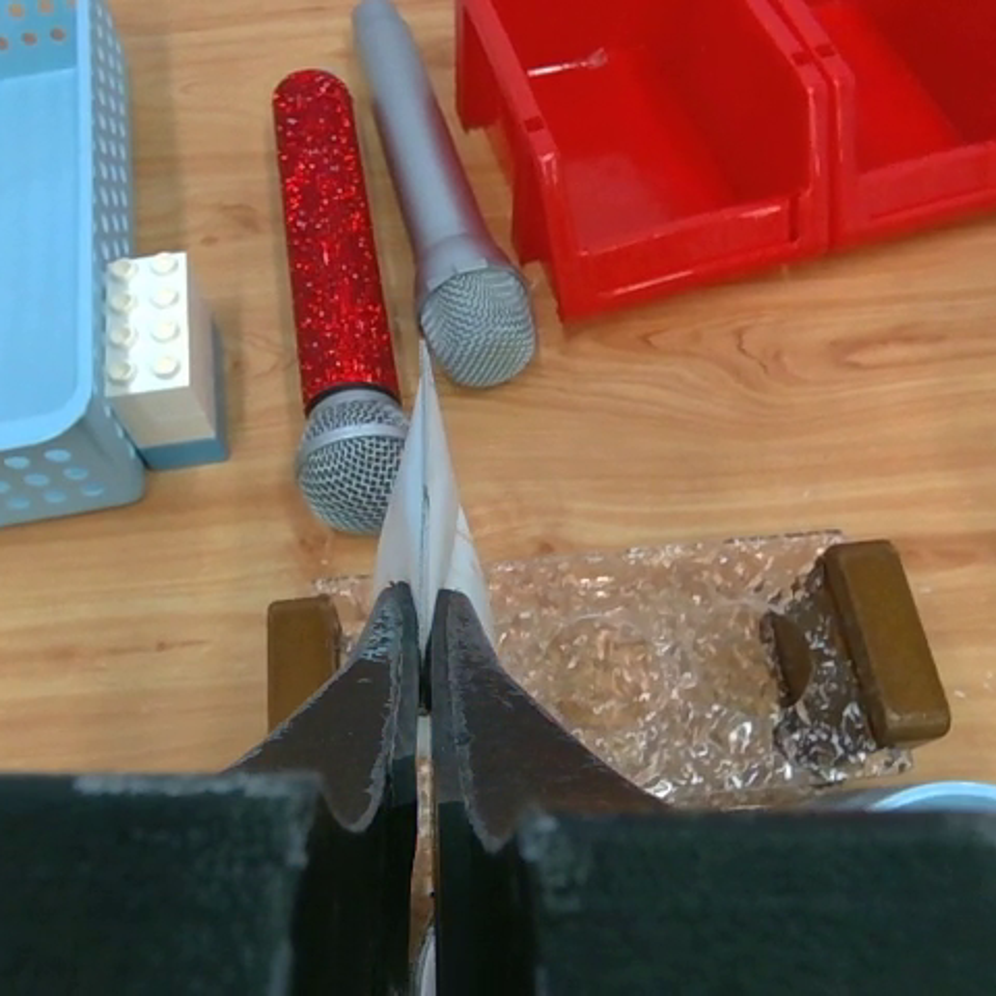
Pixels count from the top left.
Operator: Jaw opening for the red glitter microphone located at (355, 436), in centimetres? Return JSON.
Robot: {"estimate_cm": 3.7}
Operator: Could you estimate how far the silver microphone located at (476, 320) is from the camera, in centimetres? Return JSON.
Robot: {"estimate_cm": 34.9}
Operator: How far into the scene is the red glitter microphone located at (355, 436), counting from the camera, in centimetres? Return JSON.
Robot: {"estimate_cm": 32.1}
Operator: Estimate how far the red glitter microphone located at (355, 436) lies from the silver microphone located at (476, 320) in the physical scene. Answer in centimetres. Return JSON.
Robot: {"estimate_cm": 7.1}
